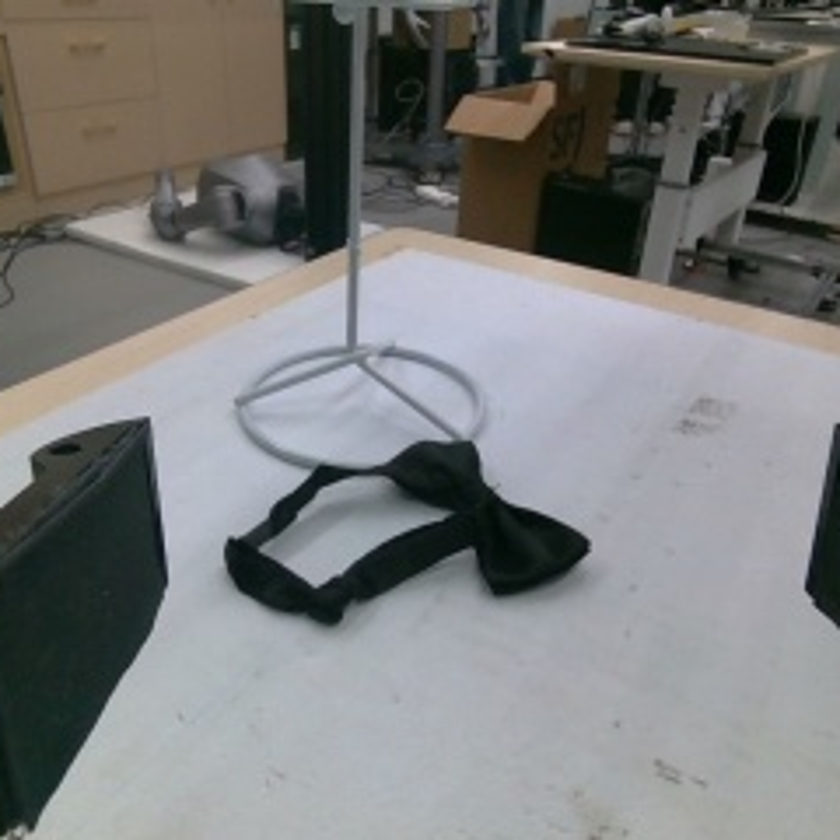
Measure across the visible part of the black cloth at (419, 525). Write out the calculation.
Real span: about 12.8 cm
Endpoints: (226, 559), (526, 507)
Span in the image = sqrt((526 - 226)^2 + (559 - 507)^2) = 304 px
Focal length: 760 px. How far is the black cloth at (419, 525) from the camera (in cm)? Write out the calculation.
Distance from the camera = focal length * real span / span in the image = 760 * 12.8 / 304 = 32.0 cm
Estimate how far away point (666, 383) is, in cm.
46.8
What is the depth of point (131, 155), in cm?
281.1
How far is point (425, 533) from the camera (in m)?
0.310
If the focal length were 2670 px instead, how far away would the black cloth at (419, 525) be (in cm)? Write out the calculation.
Distance from the camera = focal length * real span / span in the image = 2670 * 12.8 / 304 = 112.4 cm
